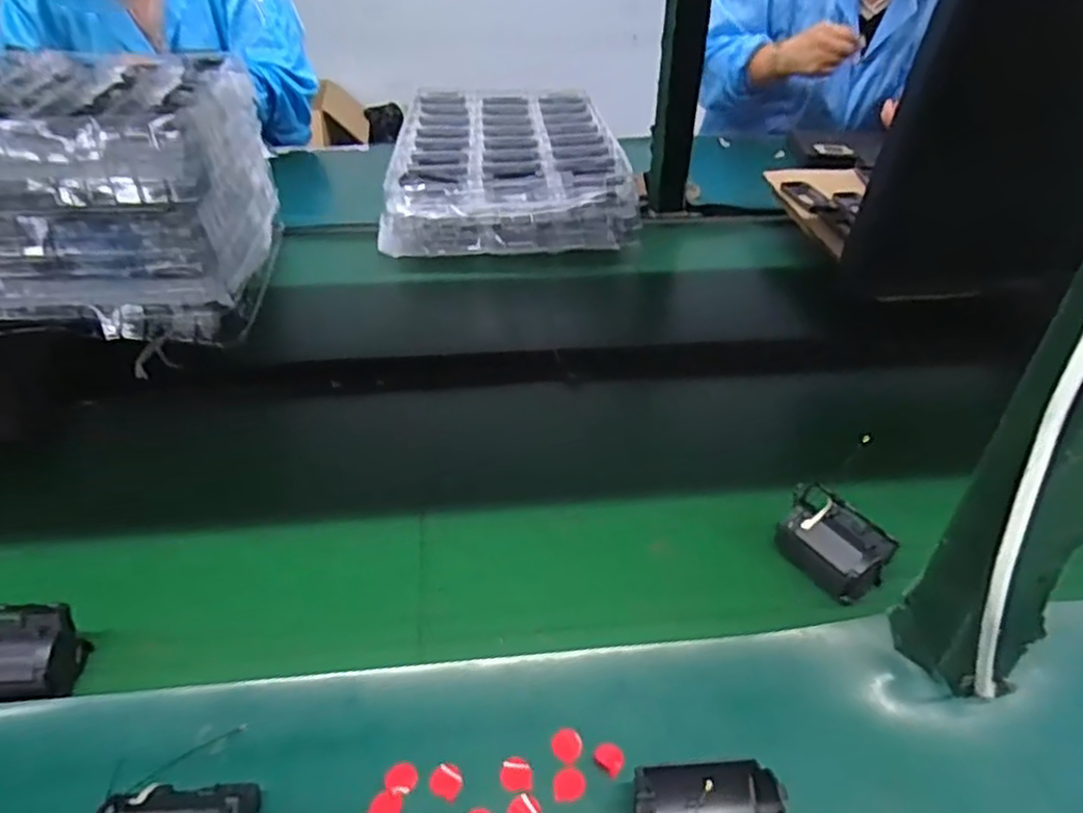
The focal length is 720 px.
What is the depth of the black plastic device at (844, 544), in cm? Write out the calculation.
Endpoints: (788, 513), (880, 584)
Physical span ~ 8.0 cm
Apparent span = sqrt((880 - 788)**2 + (584 - 513)**2) = 116 px
Depth = focal length * physical span / apparent span = 720 * 8.0 / 116 = 49.7 cm
